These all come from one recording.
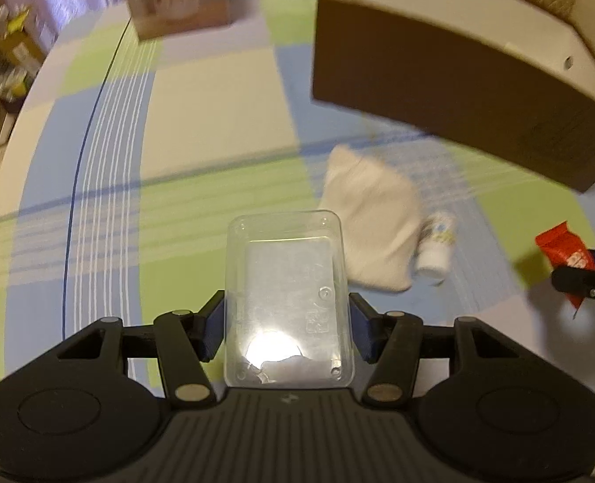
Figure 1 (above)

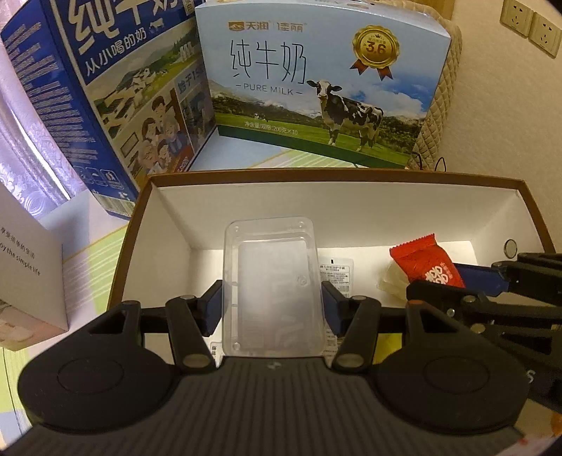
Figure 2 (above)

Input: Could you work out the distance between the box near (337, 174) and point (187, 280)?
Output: approx. 17.3 cm
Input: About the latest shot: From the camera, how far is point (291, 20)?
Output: approx. 20.4 cm
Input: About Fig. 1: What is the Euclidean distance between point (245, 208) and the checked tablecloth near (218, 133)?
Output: approx. 8.5 cm
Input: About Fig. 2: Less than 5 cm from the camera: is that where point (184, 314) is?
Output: no
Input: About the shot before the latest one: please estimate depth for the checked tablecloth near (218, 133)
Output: approx. 28.6 cm
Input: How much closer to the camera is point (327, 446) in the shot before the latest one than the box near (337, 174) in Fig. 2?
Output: 12.6 cm
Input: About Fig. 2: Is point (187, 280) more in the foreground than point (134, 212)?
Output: no
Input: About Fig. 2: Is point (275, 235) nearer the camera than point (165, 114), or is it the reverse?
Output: point (275, 235)
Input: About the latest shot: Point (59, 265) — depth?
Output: approx. 25.2 cm
